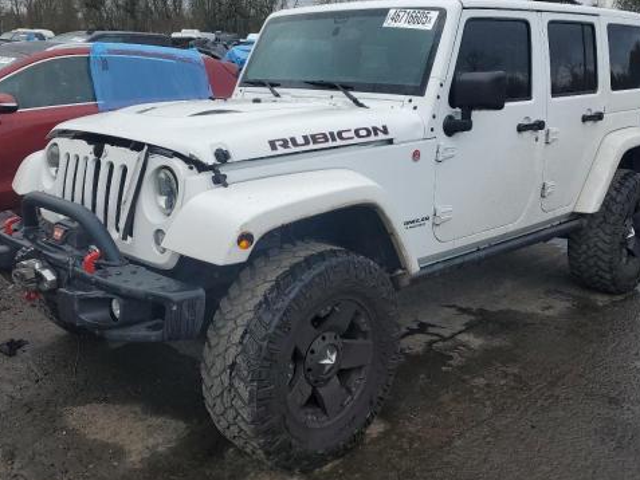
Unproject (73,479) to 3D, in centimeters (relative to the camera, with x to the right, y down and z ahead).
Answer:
(-101, 97, 293)

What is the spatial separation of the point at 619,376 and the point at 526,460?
1.17 metres

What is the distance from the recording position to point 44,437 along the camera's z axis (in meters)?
3.22

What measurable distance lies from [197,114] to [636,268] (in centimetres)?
361

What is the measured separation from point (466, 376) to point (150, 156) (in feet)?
6.92

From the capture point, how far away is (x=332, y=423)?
3018 mm

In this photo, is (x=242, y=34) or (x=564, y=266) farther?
(x=242, y=34)

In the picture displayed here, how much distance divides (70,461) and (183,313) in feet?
3.07

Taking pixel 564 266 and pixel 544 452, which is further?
pixel 564 266

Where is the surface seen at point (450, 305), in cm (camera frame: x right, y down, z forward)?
(92, 46, 499)

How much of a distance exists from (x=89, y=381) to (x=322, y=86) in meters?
2.02

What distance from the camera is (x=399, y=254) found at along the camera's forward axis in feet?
11.0

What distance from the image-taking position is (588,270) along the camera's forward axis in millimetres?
5060

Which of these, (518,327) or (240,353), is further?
(518,327)

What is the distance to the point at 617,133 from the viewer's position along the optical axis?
495cm

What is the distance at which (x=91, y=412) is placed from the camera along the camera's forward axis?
11.3ft

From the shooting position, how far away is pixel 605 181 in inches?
186

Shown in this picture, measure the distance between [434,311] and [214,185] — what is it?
2509 mm

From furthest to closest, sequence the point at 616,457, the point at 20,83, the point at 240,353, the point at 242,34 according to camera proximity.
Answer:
1. the point at 242,34
2. the point at 20,83
3. the point at 616,457
4. the point at 240,353

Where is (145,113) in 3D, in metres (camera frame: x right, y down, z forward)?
(-0.86, -0.63, 3.47)

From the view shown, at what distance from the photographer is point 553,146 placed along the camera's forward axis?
4.36 metres

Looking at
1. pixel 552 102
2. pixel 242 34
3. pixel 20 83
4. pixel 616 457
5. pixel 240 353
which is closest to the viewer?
pixel 240 353

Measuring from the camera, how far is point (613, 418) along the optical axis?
137 inches
